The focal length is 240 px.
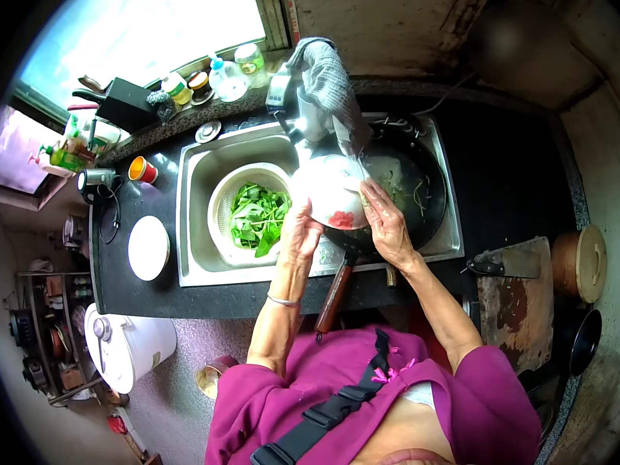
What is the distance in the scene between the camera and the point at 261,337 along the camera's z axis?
0.361 meters

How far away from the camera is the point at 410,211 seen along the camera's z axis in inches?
23.49

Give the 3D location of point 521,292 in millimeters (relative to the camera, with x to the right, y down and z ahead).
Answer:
(567, 157, 435)

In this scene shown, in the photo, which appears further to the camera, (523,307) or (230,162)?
(230,162)

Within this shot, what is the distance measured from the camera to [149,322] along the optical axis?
1219 millimetres

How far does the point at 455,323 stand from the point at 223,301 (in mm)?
526

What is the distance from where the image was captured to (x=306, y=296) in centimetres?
54.5

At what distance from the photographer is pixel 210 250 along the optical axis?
72.0cm

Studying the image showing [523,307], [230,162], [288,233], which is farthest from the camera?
[230,162]

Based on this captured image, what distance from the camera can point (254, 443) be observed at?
0.511ft

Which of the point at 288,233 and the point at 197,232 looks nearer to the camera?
the point at 288,233

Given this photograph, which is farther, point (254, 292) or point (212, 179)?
point (212, 179)

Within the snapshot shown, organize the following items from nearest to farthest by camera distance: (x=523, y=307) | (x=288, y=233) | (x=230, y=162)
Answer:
1. (x=288, y=233)
2. (x=523, y=307)
3. (x=230, y=162)

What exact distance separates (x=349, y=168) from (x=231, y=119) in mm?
440

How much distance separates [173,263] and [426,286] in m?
0.624

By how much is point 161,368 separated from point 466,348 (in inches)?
78.22

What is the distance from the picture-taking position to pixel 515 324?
1.395 ft

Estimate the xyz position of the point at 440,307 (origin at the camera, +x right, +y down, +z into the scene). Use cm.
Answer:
(20.8, 12.0, 32.7)

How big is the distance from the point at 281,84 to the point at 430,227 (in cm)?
53.1

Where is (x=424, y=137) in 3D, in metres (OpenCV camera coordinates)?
(0.302, -0.268, 0.557)

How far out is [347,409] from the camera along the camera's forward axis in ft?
0.633

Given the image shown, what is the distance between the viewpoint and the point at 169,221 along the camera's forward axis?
607 millimetres

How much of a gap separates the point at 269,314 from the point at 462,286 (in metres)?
0.474
